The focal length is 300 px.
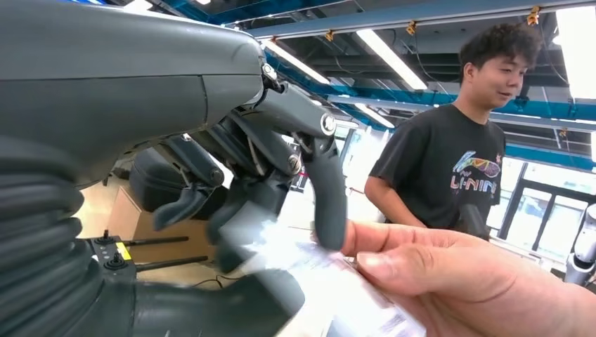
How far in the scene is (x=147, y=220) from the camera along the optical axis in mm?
628
